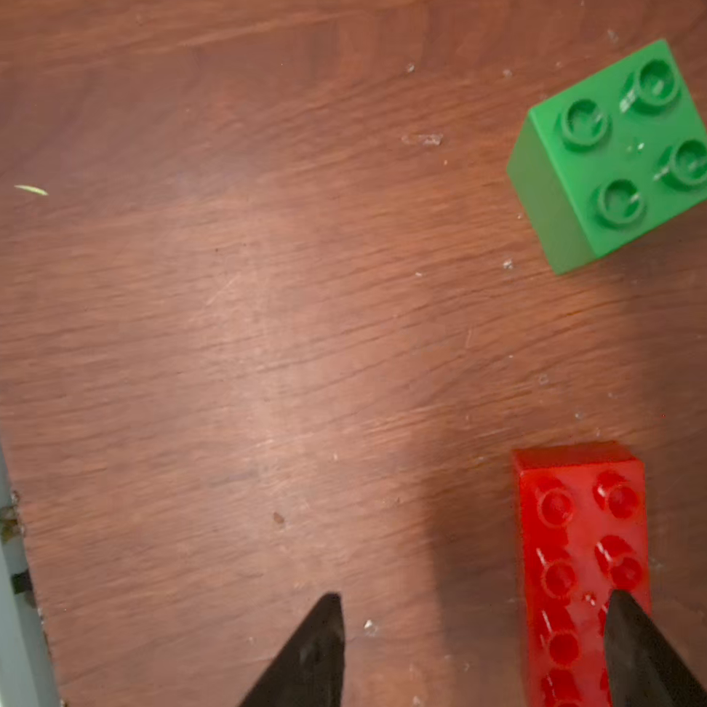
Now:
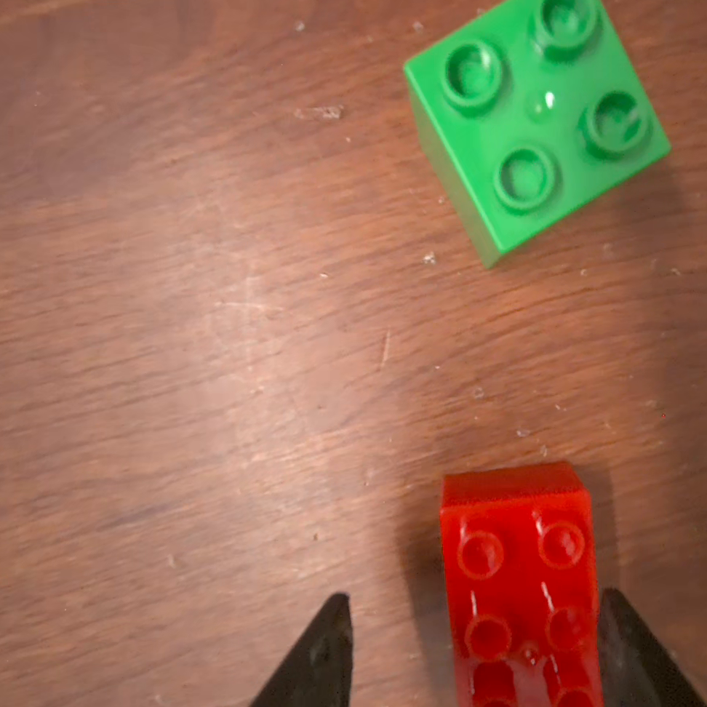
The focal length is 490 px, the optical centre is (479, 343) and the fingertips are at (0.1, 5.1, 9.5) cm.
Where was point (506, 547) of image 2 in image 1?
[576, 503]
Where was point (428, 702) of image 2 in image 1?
[486, 651]
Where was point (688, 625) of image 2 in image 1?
out of view
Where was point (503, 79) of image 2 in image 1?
[608, 126]
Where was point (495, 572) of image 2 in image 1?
[568, 522]
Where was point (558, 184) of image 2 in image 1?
[645, 208]
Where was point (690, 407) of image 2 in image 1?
out of view
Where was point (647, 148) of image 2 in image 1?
out of view
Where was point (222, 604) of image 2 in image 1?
[313, 556]
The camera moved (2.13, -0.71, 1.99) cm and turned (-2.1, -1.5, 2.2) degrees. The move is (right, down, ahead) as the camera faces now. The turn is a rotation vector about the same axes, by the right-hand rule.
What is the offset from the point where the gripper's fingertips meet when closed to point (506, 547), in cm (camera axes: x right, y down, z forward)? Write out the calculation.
Match in image 1: (576, 503)
Lens distortion: small
With the camera's turn undone = (576, 503) rotated by (2.1, 1.5, -2.2) degrees = (594, 480)
Parallax in x = 594 - 506 = 88 px
Pixels from centre = 594 - 479 = 115 px
Depth = (focal length * move right - pixels from centre * move ahead) / parallax = (490 * 2.13 - 115 * 1.99) / 88 = (1043.7 - 228.85) / 88 = 814.85 / 88 = 9.3 cm
Right of the camera: about 0.5 cm
Down from the camera: about 3.6 cm
From the fingertips = (right, down, depth) - fingertips = (0.5, 3.6, 9.3) - (0.1, 5.1, 9.5) = (0.4, -1.5, -0.2) cm
Between the fingers? maybe
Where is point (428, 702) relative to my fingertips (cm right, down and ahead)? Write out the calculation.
Match in image 1: (486, 651)
Lens distortion: small
With the camera's turn undone = (486, 651) rotated by (2.1, 1.5, -2.2) degrees = (510, 626)
Parallax in x = 510 - 428 = 82 px
Pixels from centre = 510 - 479 = 31 px
Depth = (focal length * move right - pixels from centre * move ahead) / parallax = (490 * 2.13 - 31 * 1.99) / 82 = (1043.7 - 61.69) / 82 = 982.01 / 82 = 12.0 cm
Right of the camera: about -1.2 cm
Down from the camera: about 8.3 cm
From the fingertips = (right, down, depth) - fingertips = (-1.2, 8.3, 12.0) - (0.1, 5.1, 9.5) = (-1.3, 3.2, 2.5) cm
Between the fingers? no
